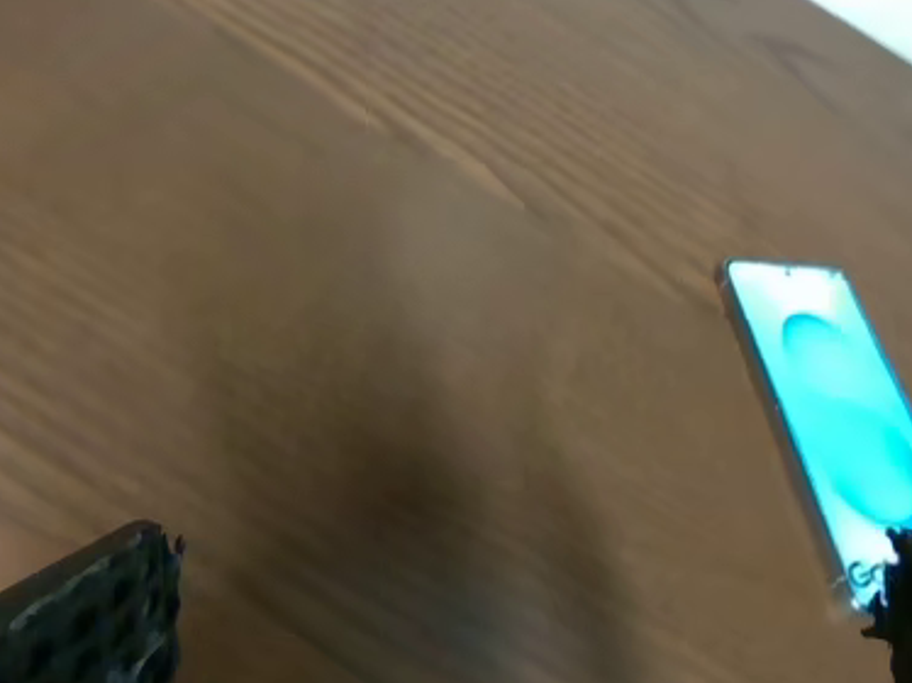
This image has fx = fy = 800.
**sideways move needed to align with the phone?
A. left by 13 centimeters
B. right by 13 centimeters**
B. right by 13 centimeters

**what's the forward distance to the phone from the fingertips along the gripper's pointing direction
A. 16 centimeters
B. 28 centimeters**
A. 16 centimeters

